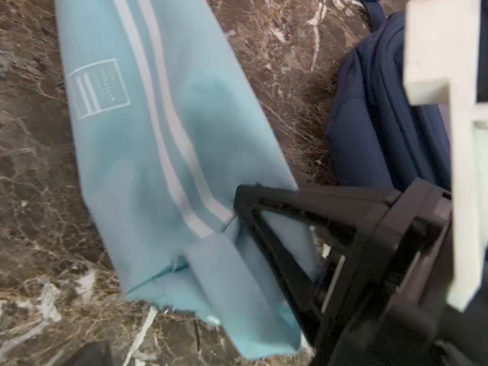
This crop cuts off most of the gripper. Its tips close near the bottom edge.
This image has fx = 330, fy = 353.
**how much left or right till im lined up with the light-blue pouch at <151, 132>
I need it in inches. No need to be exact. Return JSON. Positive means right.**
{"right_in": -2}

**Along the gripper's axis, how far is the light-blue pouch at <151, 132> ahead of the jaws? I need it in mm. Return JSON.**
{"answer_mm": 98}

